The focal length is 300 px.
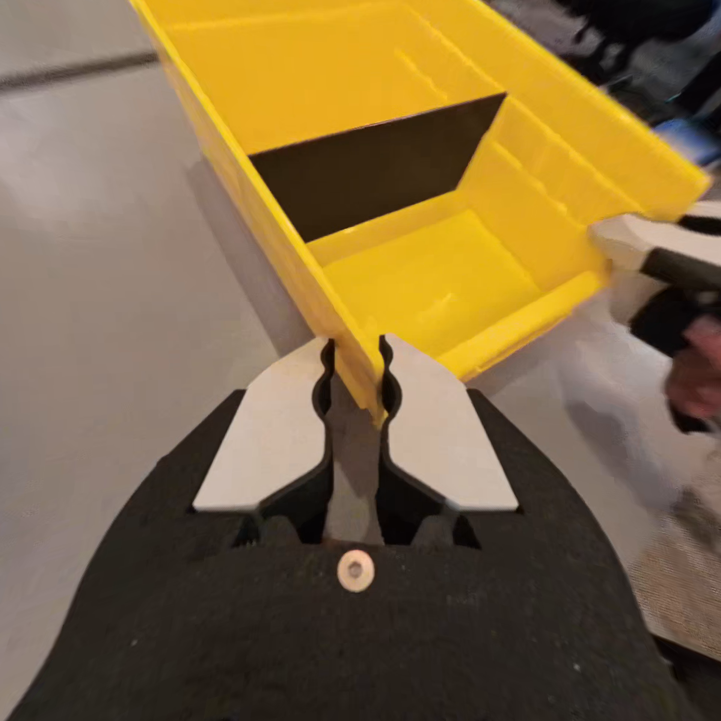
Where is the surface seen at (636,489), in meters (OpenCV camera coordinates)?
(0.188, 0.088, 0.206)

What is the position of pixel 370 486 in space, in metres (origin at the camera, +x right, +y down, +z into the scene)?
(0.006, 0.076, 0.183)

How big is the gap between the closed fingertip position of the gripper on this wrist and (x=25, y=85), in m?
0.398

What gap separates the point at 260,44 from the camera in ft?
0.719

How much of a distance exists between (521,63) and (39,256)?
0.353 metres

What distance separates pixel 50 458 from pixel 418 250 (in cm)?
27.5

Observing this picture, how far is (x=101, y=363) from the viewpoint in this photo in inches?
7.39

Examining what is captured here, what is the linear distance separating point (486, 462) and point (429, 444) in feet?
0.045

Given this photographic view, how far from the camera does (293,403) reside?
88mm

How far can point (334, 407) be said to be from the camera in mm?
198

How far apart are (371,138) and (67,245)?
0.737ft

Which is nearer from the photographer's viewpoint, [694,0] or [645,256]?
[645,256]

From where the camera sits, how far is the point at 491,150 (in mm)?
242

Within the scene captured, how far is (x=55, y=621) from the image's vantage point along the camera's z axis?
140 millimetres

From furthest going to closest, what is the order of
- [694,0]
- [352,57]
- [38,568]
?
[694,0], [352,57], [38,568]

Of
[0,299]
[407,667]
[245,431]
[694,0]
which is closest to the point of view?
[407,667]

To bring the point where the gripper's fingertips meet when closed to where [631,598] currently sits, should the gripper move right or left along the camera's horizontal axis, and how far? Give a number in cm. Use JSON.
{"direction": "right", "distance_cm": 4.5}

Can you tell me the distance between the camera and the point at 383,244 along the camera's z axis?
0.248 meters

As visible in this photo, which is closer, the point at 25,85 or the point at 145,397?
the point at 145,397

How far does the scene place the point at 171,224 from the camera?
0.767ft

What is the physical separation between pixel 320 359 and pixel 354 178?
15.9 cm

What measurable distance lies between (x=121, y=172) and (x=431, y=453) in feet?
1.068

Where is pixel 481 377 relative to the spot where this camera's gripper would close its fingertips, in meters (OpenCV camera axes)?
(0.089, 0.022, 0.077)

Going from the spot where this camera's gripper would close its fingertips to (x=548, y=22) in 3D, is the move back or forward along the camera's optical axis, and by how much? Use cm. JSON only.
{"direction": "forward", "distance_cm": 176.7}

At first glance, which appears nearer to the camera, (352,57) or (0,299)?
(0,299)

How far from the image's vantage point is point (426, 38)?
0.791 ft

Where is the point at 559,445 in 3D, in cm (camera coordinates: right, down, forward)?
(13.8, 5.9, 21.0)
